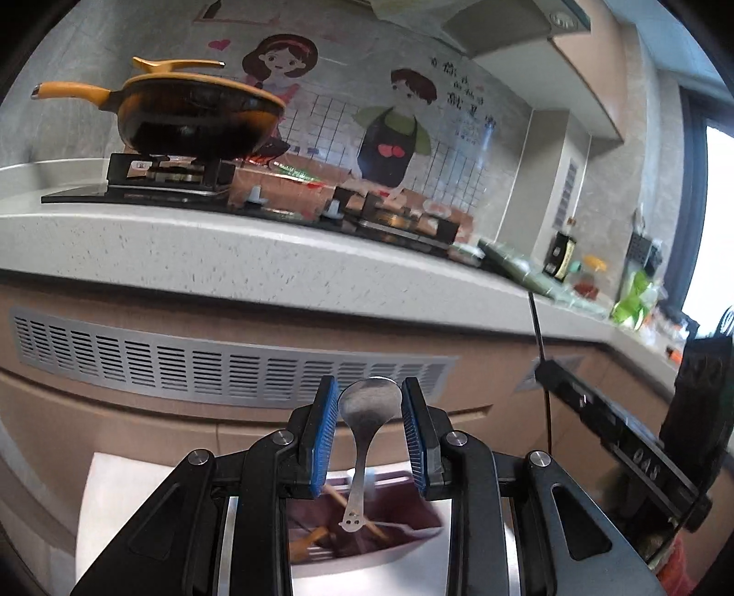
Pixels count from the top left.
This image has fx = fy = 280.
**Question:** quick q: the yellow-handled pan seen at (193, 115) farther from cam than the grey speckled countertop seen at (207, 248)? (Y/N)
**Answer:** Y

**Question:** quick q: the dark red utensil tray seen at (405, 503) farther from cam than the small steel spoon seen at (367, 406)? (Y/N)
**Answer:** Y

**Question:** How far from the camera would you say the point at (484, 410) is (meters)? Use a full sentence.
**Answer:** The point at (484, 410) lies at roughly 0.464 m from the camera.

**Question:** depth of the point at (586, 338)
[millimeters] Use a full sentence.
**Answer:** The point at (586, 338) appears at a camera distance of 455 mm.

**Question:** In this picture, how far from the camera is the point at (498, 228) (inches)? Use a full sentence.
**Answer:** From the lens, the point at (498, 228) is about 38.8 in away.

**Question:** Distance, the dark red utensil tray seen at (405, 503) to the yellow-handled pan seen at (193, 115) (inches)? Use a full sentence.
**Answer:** Measured in 3D, the distance from the dark red utensil tray seen at (405, 503) to the yellow-handled pan seen at (193, 115) is 21.6 in.

